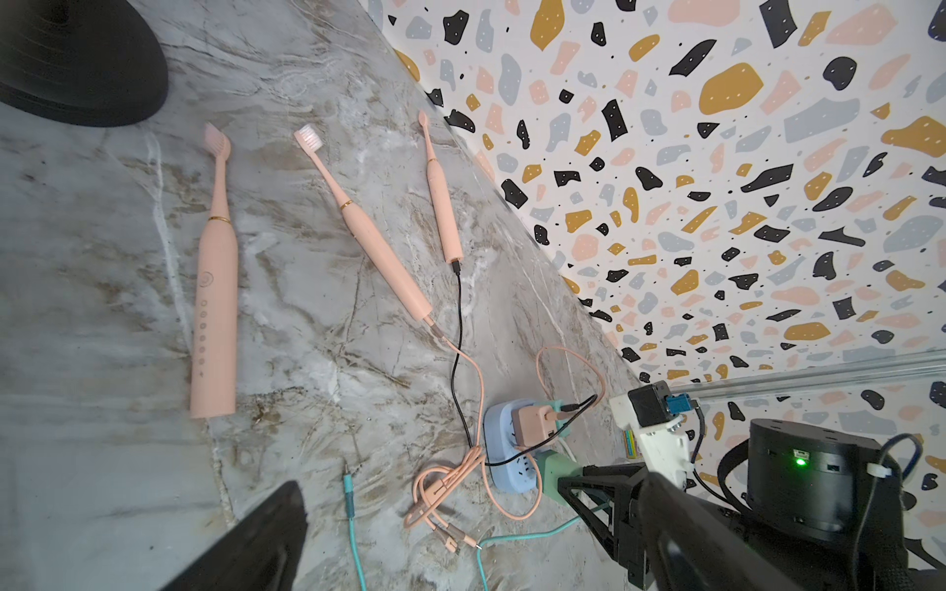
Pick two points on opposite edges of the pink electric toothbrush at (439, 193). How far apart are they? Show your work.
Real size ≈ 21.6 cm
Edges: (420, 111), (455, 261)
Size in pixels = √((455 - 420)² + (261 - 111)²) = 154 px
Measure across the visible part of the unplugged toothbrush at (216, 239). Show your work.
Real size ≈ 20.8 cm
Edges: (212, 416), (219, 130)
Size in pixels = √((219 - 212)² + (416 - 130)²) = 286 px
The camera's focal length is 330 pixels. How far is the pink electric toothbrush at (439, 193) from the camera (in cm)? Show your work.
Depth = focal length × real size / size in pixels = 330 × 21.6 / 154 = 46.3 cm
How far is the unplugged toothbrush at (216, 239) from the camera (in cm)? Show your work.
Depth = focal length × real size / size in pixels = 330 × 20.8 / 286 = 24.0 cm
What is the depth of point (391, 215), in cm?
39.5
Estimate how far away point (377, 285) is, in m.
0.355
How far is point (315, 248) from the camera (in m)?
0.316
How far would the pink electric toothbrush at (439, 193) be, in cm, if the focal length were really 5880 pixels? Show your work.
Depth = focal length × real size / size in pixels = 5880 × 21.6 / 154 = 824.7 cm
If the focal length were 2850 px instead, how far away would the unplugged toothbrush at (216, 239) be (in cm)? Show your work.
Depth = focal length × real size / size in pixels = 2850 × 20.8 / 286 = 207.3 cm
